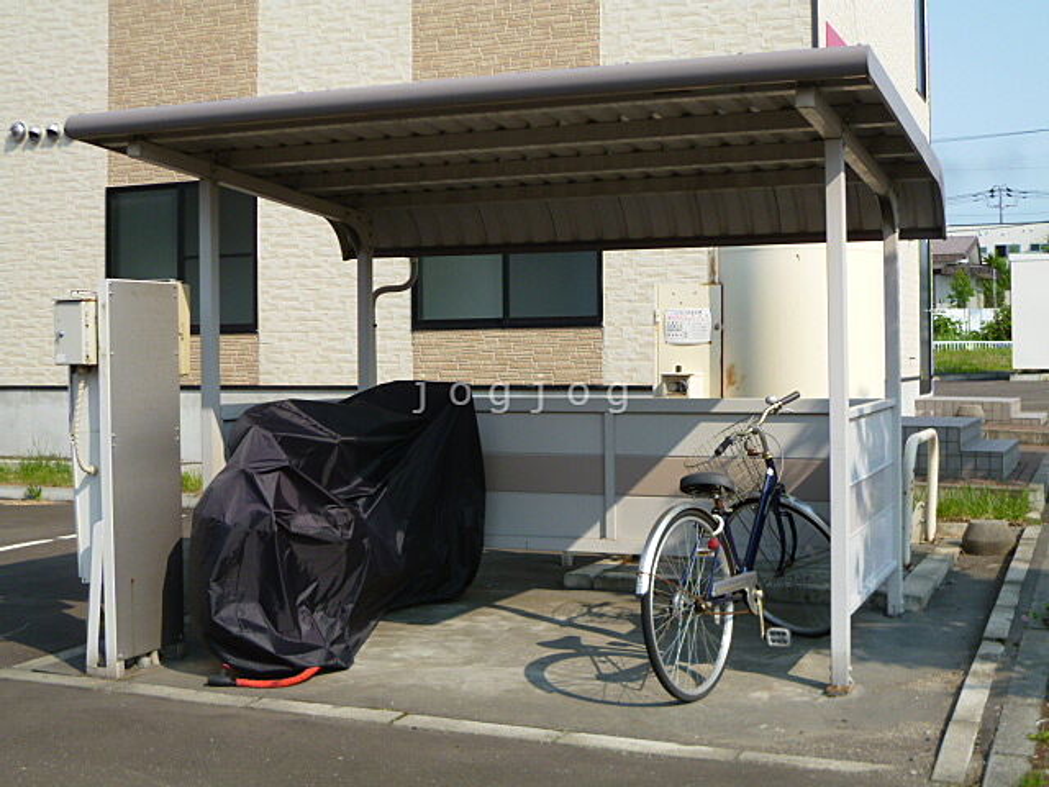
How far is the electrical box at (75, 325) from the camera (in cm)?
577.1
